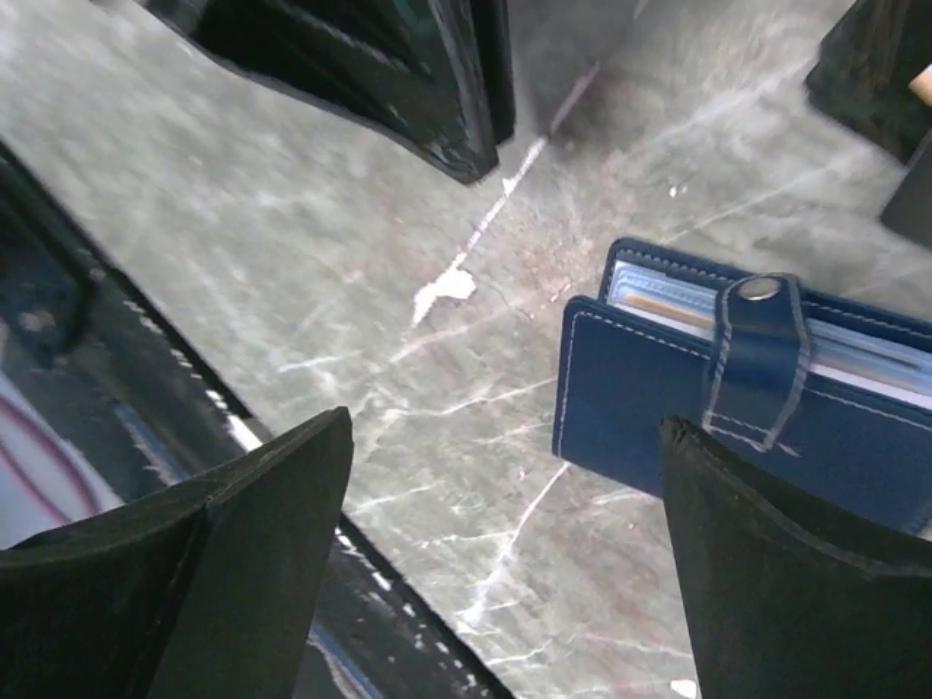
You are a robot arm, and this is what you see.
What lateral correction lines the TCP up with the card holder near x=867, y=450 in cm? Round it.
Right by 9 cm.
